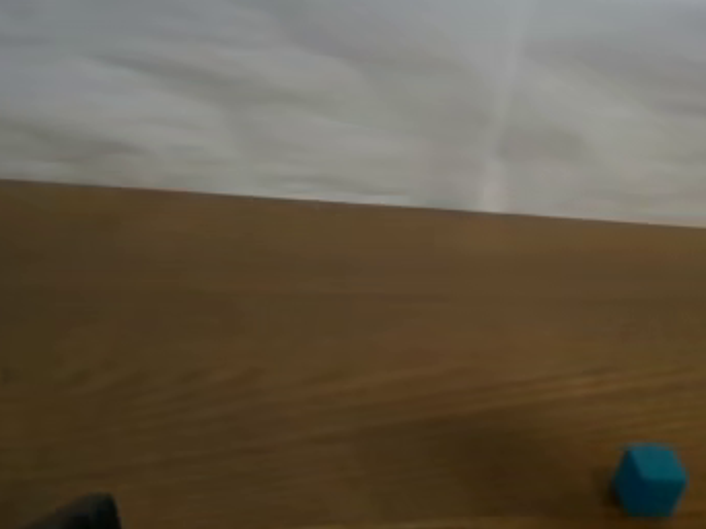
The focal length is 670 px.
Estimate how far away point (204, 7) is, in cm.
52.3
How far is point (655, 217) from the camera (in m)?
0.74
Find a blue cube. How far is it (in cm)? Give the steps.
Pixel: (649, 476)
Opposite edges: (614, 479), (686, 479)
Span in pixels = 686 − 614 = 72 px
Physical span ≈ 3.7 cm
Distance from the camera = focal length × physical span / span in pixels = 670 × 3.7 / 72 = 34.4 cm
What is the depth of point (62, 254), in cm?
47.2
